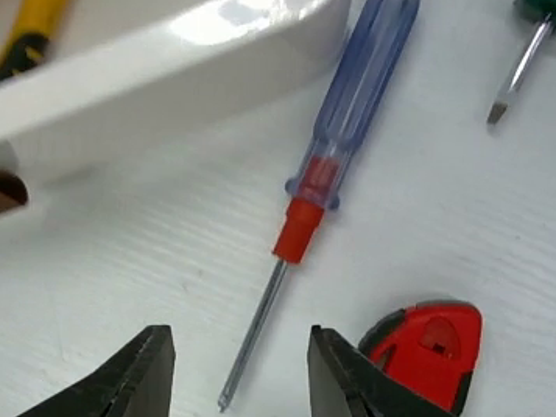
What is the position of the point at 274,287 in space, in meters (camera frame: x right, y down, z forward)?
(-0.001, 0.029, 0.223)

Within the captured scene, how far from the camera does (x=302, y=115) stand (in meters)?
0.23

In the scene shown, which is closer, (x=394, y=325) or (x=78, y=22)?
(x=394, y=325)

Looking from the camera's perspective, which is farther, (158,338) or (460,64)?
(460,64)

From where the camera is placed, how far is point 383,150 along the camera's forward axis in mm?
228

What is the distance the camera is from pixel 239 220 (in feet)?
0.76

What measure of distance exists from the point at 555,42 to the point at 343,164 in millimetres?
86

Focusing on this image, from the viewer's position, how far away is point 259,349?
0.753 feet

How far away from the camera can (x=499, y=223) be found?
224 mm

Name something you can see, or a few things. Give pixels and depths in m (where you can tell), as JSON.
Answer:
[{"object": "clear blue screwdriver", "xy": [344, 117]}, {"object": "red-black plier handle", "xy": [430, 352], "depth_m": 0.207}]

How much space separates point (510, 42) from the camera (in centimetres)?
22.5

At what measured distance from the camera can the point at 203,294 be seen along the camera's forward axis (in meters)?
0.23

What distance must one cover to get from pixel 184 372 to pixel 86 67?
0.12 meters

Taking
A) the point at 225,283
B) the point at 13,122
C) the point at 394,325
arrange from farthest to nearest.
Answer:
the point at 225,283, the point at 394,325, the point at 13,122

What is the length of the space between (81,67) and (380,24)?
104mm

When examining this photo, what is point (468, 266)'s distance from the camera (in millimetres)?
224

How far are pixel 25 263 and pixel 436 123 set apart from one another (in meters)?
0.17

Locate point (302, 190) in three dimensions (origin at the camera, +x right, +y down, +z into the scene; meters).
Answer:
(0.008, -0.006, 0.216)
